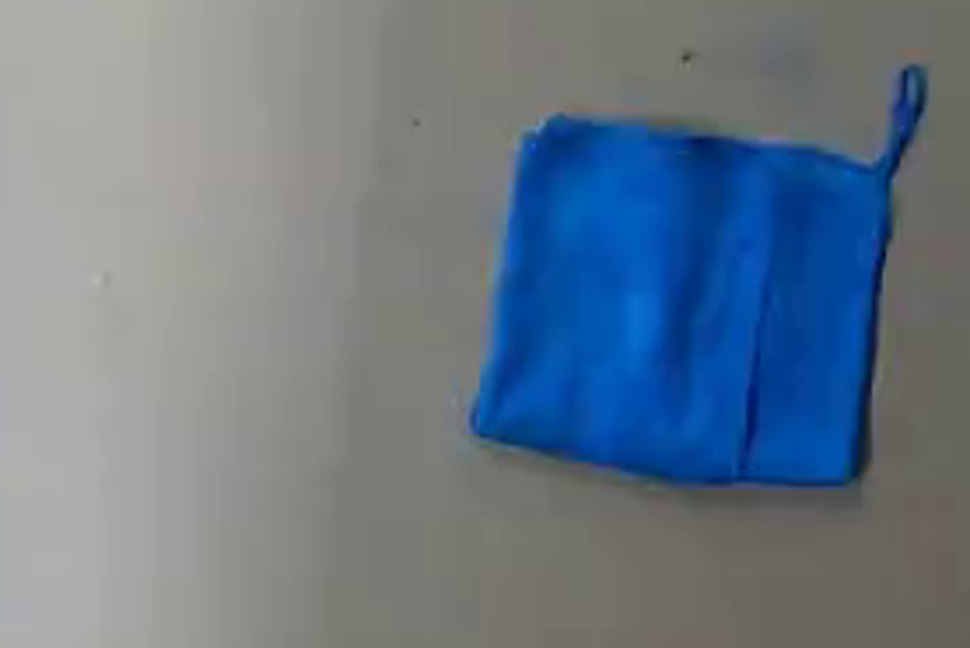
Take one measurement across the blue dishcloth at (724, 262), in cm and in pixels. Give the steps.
Physical size ≈ 16.7 cm
Opposite edges: (508, 226), (878, 288)
Apparent size = sqrt((878 - 508)^2 + (288 - 226)^2) = 375 px
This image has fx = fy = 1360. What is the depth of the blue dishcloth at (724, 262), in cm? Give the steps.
Depth = focal length * physical size / apparent size = 1360 * 16.7 / 375 = 60.6 cm
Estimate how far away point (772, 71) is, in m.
0.598
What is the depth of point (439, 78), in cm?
60.2
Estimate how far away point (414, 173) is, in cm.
60.6
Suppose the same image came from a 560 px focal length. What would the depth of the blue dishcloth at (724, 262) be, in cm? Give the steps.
Depth = focal length * physical size / apparent size = 560 * 16.7 / 375 = 24.9 cm
